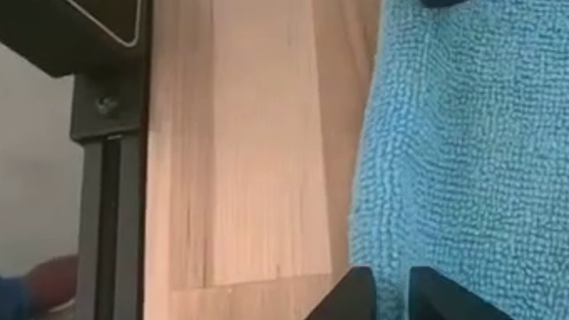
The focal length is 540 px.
depth from camera for pixel x=81, y=314
Measure in mm.
The distance from the camera to pixel x=81, y=314 is 159 mm.
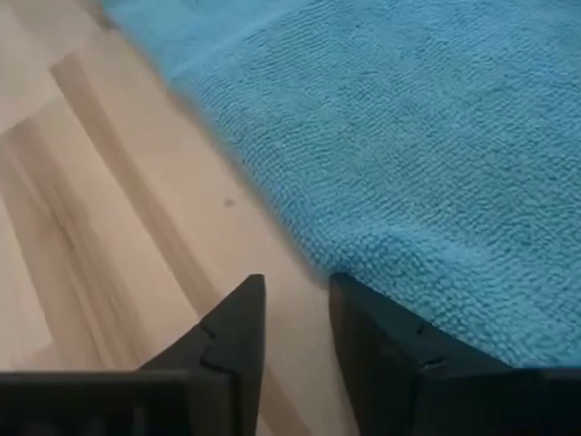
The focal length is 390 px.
depth from camera for pixel x=367, y=109
Measure in mm.
The distance from the camera to pixel x=367, y=109 is 137 mm.
